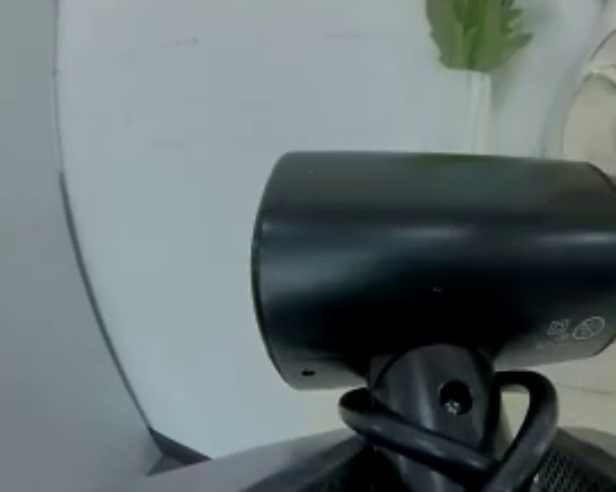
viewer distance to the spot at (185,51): 0.47 m
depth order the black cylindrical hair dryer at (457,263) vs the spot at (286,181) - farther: The spot at (286,181)
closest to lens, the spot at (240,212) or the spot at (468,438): The spot at (468,438)
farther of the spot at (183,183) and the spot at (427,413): The spot at (183,183)
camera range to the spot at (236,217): 0.52 m
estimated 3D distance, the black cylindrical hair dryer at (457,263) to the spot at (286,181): 0.06 m
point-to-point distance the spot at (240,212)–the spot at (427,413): 0.45 m
